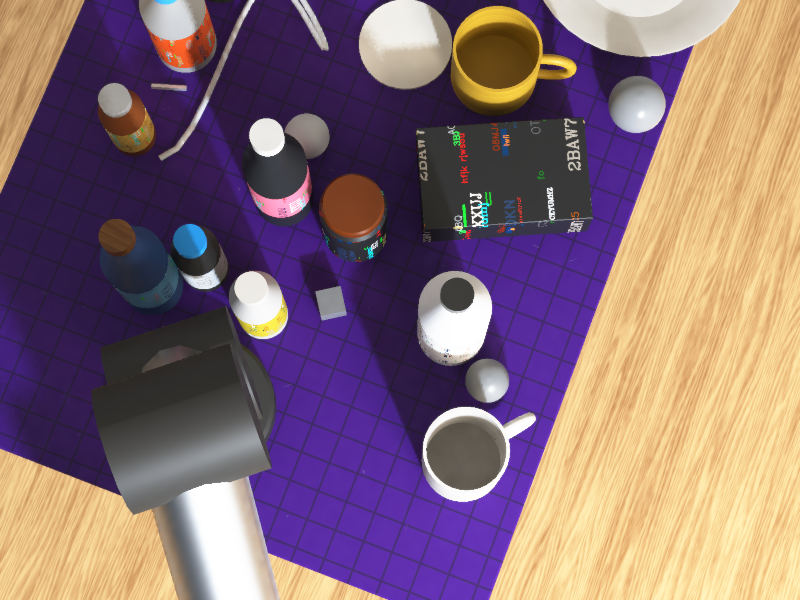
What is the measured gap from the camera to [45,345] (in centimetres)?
173.0

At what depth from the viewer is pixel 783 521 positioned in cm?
250.0

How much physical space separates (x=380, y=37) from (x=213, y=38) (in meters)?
0.170

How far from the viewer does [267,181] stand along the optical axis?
5.246 ft

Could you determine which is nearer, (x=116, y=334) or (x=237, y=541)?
(x=237, y=541)

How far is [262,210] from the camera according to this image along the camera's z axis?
5.600 ft

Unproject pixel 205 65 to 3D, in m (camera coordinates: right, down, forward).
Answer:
(-0.198, -0.239, 1.781)

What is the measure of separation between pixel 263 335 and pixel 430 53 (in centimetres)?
33.8

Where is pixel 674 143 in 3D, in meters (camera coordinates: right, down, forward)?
(0.409, -0.233, 2.601)

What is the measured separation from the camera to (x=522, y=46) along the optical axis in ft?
5.834

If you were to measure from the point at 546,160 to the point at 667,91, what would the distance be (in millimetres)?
167

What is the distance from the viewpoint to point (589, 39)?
1763mm

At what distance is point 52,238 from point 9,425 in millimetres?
191

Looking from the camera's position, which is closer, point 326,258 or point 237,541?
point 237,541

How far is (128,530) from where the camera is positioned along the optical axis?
250.0cm

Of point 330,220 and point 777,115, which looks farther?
point 777,115

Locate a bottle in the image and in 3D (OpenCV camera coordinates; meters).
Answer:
(139,267), at (-0.235, -0.029, 1.573)

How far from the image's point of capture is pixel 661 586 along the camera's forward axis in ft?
8.150
